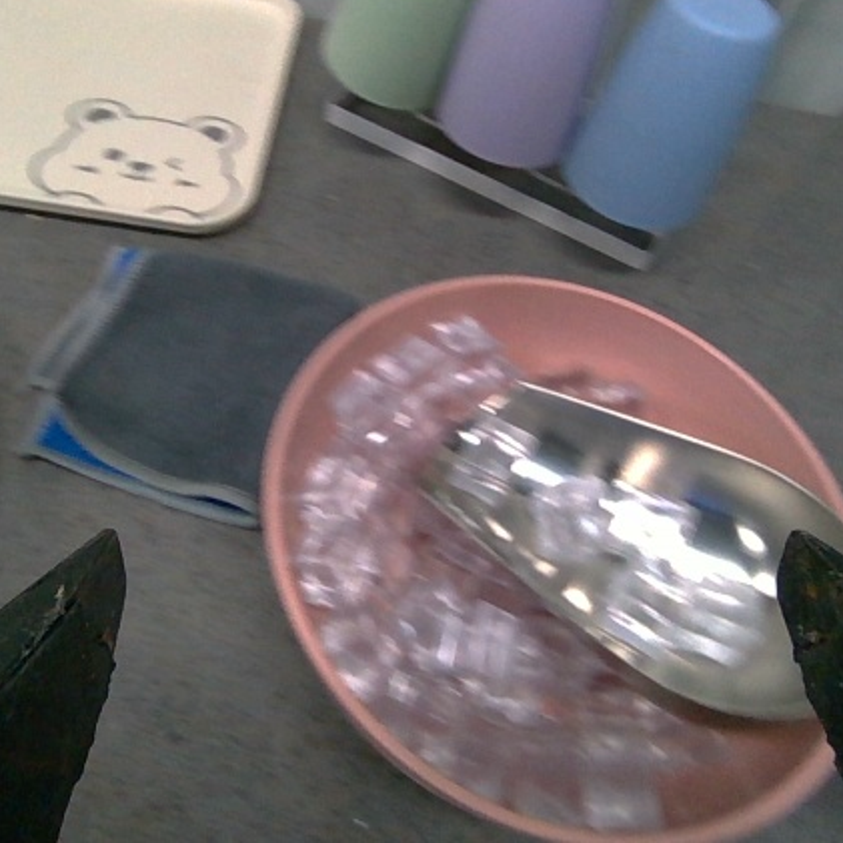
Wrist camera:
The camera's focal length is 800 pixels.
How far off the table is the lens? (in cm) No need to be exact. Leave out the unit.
32
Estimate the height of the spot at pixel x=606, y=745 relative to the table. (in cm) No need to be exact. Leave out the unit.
6
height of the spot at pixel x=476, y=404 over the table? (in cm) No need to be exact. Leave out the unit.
7
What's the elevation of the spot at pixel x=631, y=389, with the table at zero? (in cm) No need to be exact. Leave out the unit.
8
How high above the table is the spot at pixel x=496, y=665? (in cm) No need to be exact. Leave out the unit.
6
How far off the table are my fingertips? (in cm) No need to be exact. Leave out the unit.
23
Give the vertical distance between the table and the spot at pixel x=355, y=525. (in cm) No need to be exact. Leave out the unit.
6
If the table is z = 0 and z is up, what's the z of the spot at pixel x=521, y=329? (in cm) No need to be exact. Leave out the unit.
8
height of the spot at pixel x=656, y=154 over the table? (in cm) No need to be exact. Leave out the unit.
10
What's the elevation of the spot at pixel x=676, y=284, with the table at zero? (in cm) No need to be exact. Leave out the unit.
0
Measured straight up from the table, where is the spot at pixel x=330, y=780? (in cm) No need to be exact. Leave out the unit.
0
